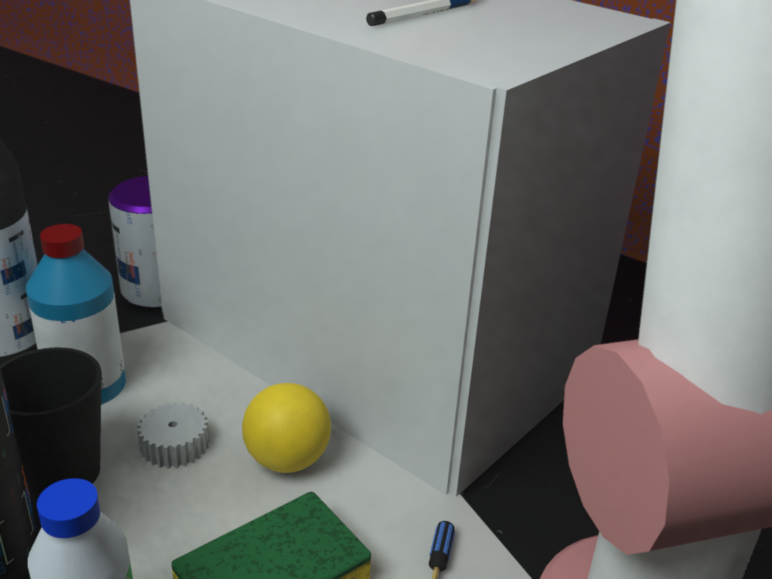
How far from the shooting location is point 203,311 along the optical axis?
785 mm

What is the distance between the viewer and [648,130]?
0.96 m

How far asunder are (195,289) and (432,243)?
11.42 inches

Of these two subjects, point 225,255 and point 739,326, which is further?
point 225,255

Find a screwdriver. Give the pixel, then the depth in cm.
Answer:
(441, 547), 60.0 cm

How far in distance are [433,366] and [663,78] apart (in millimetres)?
494

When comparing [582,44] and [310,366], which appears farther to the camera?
[310,366]

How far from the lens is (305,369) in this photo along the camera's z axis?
28.21 inches

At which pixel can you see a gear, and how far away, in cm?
(173, 435), 67.0 cm

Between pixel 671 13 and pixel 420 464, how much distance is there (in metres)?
0.54

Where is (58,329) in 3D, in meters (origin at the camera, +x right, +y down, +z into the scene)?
(-0.252, 0.030, 0.680)

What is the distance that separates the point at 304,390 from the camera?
657mm

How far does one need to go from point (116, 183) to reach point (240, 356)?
0.41 metres

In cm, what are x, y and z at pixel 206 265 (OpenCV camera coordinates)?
(-15.3, -2.0, 75.4)

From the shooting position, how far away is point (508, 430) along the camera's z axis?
0.69 m

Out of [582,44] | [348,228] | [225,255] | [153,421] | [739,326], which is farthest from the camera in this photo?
[225,255]

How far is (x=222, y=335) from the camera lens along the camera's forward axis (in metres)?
0.78

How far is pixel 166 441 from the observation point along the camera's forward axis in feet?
2.18

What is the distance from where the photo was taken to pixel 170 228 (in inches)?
30.25
